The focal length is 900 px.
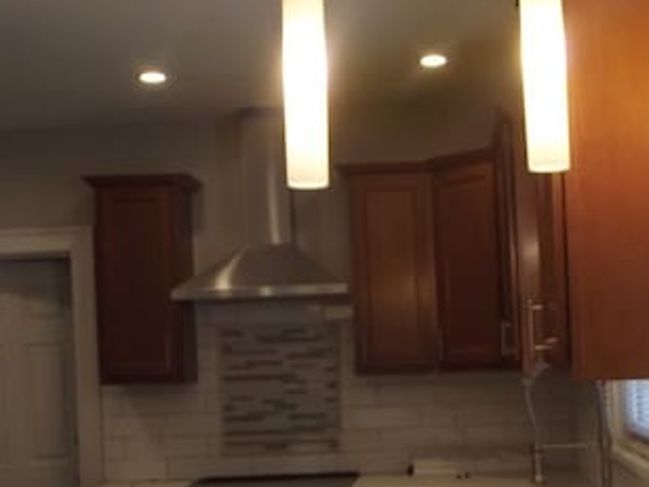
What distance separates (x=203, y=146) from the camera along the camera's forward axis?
4.67m

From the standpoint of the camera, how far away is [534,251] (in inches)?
95.6

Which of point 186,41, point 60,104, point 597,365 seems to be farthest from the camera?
point 60,104

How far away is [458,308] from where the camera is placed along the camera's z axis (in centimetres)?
408

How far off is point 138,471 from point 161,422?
26cm

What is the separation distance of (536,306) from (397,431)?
214cm

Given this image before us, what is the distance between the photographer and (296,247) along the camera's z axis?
4.41m

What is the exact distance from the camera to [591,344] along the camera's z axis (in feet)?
5.67

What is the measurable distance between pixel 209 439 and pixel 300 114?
3.44 metres

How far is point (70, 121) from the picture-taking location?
4.67 m

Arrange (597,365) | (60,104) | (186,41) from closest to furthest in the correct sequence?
(597,365) → (186,41) → (60,104)

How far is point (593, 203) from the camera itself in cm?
175

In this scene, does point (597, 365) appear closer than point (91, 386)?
Yes

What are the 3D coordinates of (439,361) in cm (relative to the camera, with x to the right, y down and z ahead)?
(54, 55, 417)

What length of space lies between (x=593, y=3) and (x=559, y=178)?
353 mm

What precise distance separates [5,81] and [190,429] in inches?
70.1

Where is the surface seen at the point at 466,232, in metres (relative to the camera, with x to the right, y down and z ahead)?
(0.65, -0.05, 4.07)

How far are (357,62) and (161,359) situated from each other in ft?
5.38

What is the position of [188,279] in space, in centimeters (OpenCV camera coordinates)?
(-64, 18, 443)

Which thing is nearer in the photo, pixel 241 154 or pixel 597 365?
pixel 597 365

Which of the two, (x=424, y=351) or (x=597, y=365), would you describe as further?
(x=424, y=351)

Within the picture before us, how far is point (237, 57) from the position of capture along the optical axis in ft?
12.4

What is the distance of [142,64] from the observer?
151 inches
